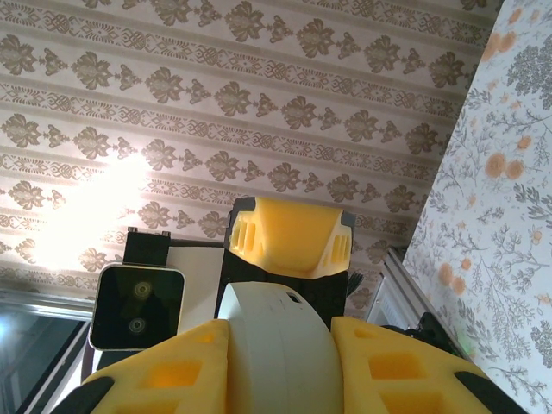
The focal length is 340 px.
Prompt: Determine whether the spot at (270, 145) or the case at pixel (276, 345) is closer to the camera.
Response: case at pixel (276, 345)

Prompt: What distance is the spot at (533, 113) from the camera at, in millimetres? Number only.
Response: 464

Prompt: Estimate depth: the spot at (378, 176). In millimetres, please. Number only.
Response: 752

